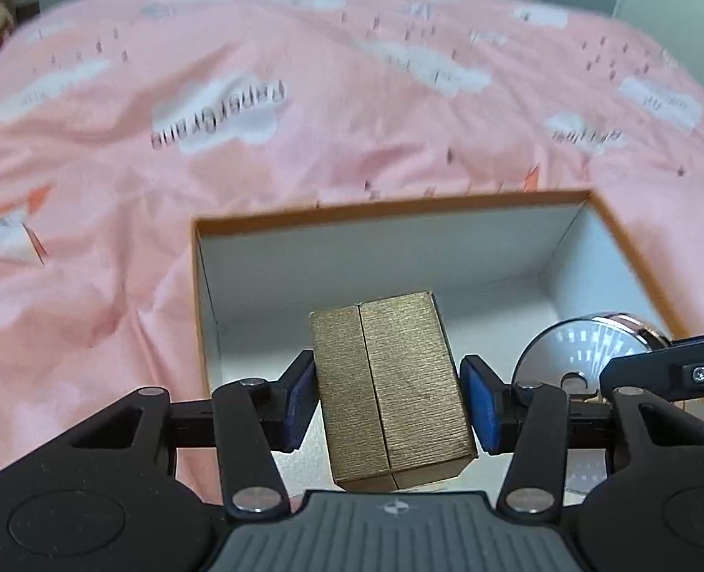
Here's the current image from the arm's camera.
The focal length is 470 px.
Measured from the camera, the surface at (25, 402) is 23 centimeters away.
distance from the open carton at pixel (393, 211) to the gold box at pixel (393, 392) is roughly 17 centimeters
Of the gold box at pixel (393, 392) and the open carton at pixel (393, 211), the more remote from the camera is the open carton.
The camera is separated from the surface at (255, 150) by 50 centimeters.
